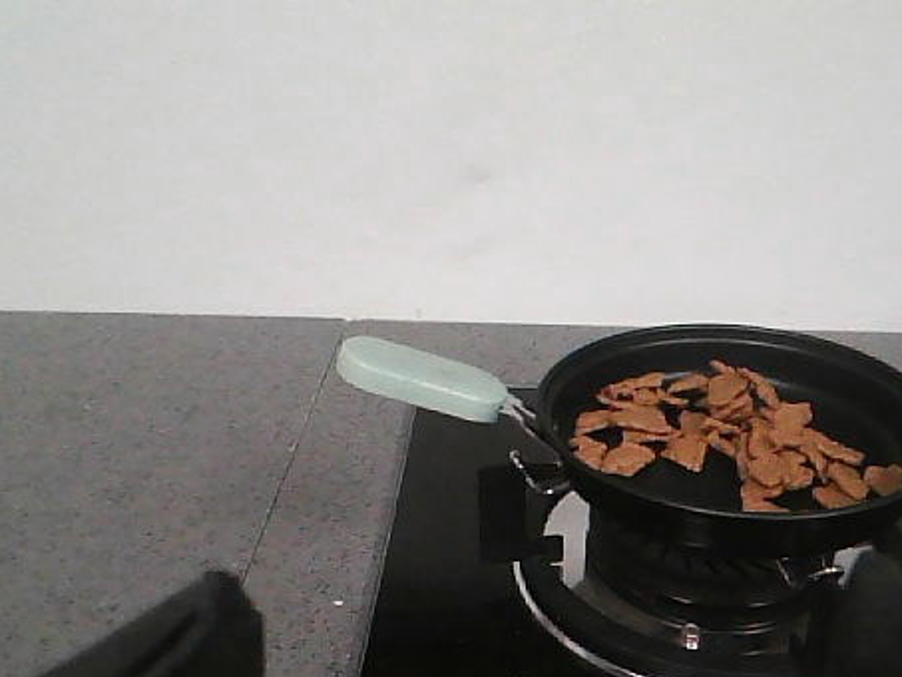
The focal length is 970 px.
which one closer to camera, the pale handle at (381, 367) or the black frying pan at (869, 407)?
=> Going with the pale handle.
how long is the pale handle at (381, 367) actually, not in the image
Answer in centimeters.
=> It measures roughly 6.4 centimeters.
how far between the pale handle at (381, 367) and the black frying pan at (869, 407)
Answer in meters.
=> Close to 0.221 meters.
